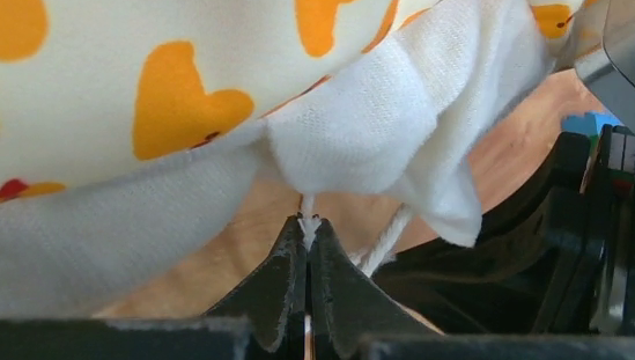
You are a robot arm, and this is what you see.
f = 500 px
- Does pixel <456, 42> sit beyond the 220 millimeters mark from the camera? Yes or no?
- No.
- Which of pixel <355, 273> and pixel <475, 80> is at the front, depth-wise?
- Pixel <355, 273> is closest.
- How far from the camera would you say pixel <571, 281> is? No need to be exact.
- Somewhere near 157 millimeters.
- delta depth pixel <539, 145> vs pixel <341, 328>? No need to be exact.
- Estimated 369 millimeters.
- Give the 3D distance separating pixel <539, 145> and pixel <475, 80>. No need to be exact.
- The distance is about 352 millimeters.
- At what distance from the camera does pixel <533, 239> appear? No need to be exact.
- Roughly 161 millimeters.
